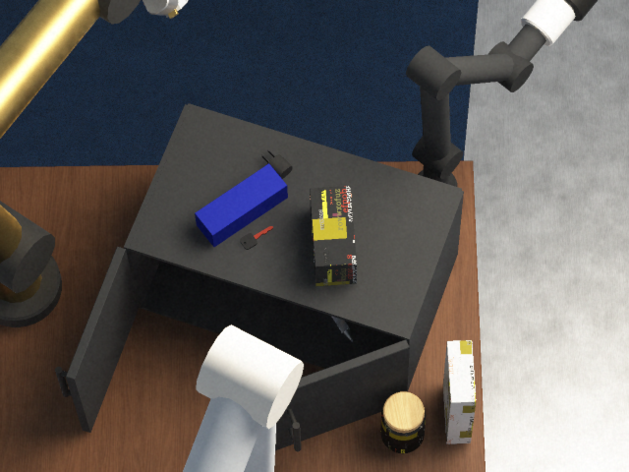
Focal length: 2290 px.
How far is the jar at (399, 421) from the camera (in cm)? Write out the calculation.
Actual size ≈ 6.7 cm
Edges: (381, 421), (425, 423)
Size in the image = √((425 − 381)² + (423 − 421)²) = 44 px
Distance = focal length × actual size / size in the image = 2290 × 6.7 / 44 = 348.7 cm
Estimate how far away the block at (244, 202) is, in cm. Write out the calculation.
Actual size ≈ 14.2 cm
Edges: (202, 231), (280, 179)
Size in the image = √((280 − 202)² + (231 − 179)²) = 94 px
Distance = focal length × actual size / size in the image = 2290 × 14.2 / 94 = 345.9 cm
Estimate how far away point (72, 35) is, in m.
3.26
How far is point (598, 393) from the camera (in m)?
4.56
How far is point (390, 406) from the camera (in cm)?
346.2
